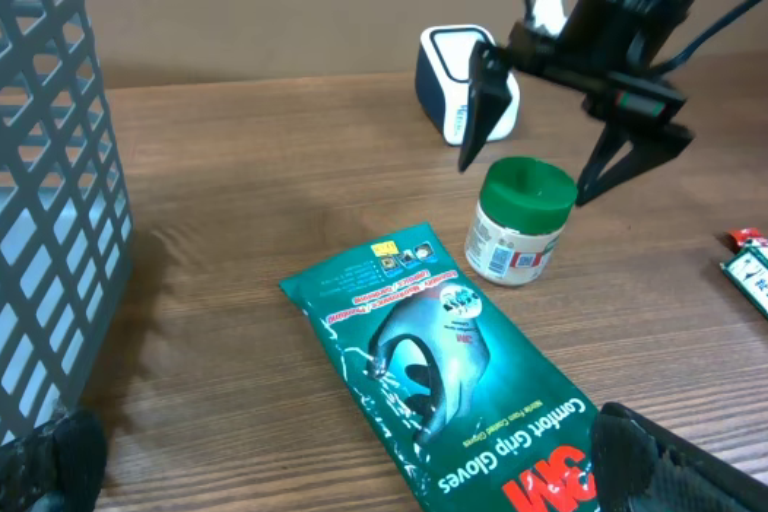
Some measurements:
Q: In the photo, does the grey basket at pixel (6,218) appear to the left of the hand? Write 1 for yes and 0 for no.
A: 1
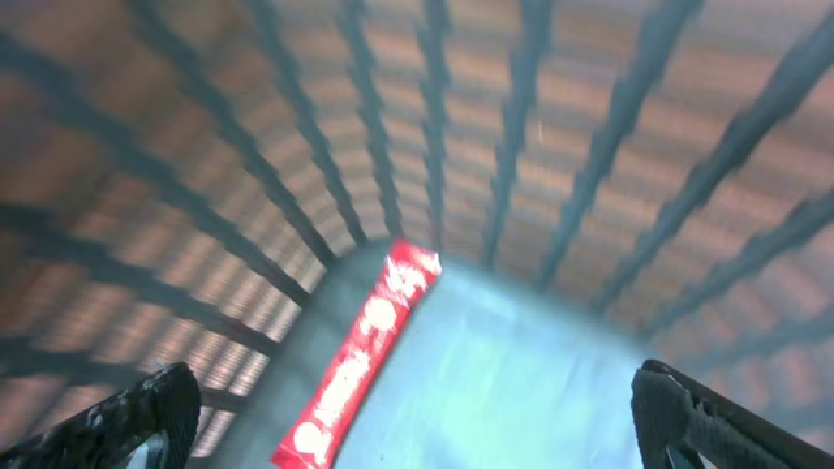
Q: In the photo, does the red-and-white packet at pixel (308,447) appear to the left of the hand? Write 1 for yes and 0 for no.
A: 1
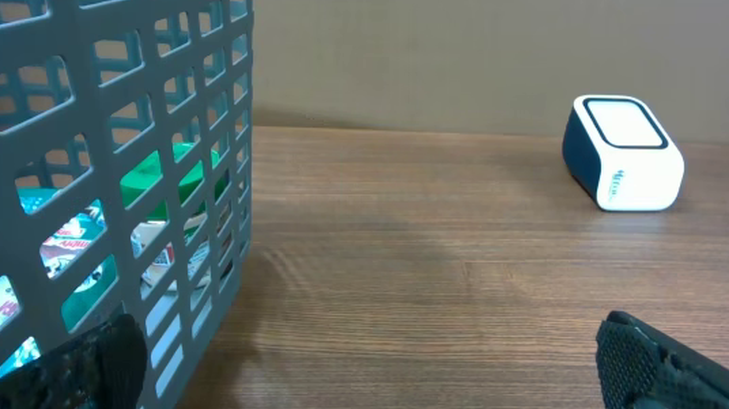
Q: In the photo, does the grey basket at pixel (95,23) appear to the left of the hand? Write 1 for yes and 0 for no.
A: 1
